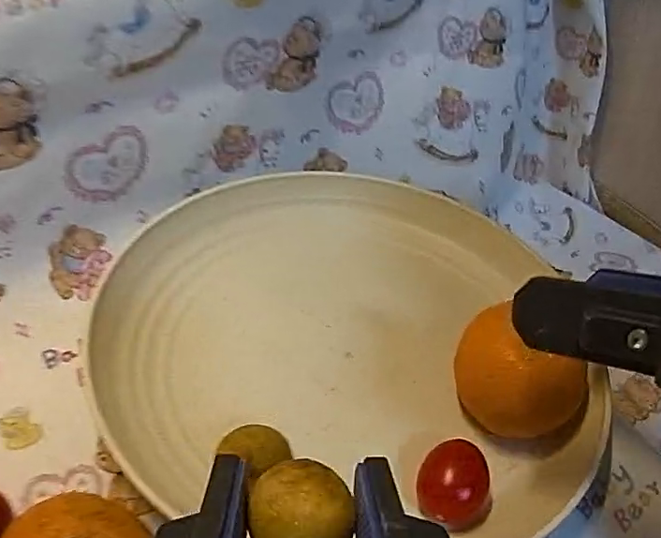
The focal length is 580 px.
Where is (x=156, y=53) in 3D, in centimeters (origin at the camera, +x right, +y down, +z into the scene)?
(-6.5, -8.4, 20.4)

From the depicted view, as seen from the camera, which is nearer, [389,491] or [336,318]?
[389,491]

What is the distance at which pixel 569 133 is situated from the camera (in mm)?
388

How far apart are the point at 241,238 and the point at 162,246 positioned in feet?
0.12

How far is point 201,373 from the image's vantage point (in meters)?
0.20

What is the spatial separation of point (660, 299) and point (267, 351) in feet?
0.48

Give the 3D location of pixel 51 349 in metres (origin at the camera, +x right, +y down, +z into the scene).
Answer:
(-0.112, 0.031, 0.210)

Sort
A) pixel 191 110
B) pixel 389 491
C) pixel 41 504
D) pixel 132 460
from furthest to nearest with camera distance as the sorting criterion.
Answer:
pixel 191 110 → pixel 132 460 → pixel 41 504 → pixel 389 491

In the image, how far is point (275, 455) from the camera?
0.16m

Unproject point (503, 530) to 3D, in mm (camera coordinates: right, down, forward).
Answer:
(56, 81, 162)

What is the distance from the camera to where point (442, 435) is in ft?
0.65

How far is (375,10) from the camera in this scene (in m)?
0.26

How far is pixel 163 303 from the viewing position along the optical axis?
22.0cm

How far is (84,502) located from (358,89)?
0.23 metres

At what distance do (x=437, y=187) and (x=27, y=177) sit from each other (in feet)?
0.72

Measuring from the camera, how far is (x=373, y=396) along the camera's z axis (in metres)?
0.21

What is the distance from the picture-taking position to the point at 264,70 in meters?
0.24

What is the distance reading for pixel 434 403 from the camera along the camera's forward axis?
0.684 feet

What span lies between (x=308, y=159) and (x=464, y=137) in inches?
3.79

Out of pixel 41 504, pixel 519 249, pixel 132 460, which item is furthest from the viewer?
pixel 519 249

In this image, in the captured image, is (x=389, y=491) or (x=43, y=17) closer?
(x=389, y=491)

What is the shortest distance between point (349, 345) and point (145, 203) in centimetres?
10.8

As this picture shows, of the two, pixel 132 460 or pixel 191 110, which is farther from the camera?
pixel 191 110
